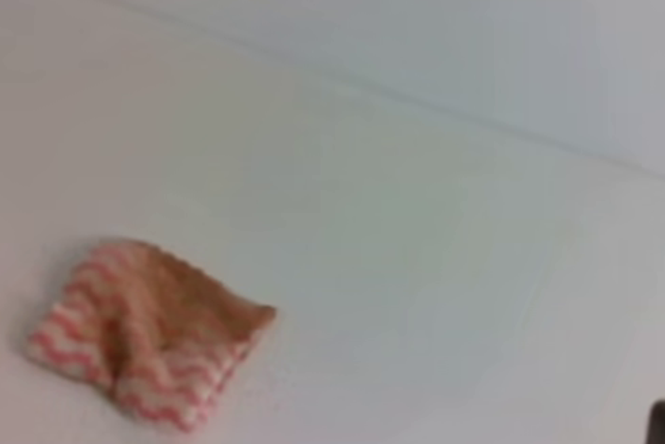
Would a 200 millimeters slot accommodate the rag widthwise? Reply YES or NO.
YES
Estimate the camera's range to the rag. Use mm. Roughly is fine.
443
